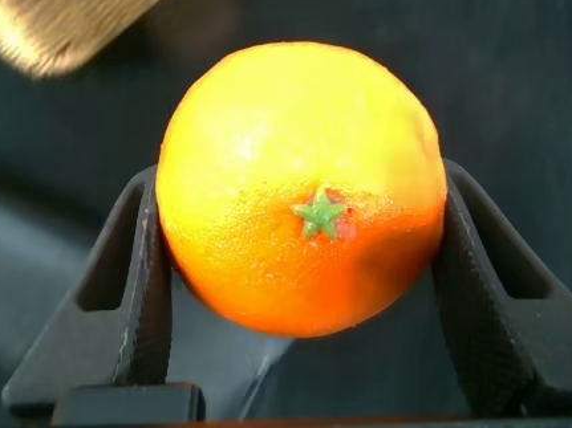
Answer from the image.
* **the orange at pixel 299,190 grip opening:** 0.064m
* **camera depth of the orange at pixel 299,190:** 0.080m
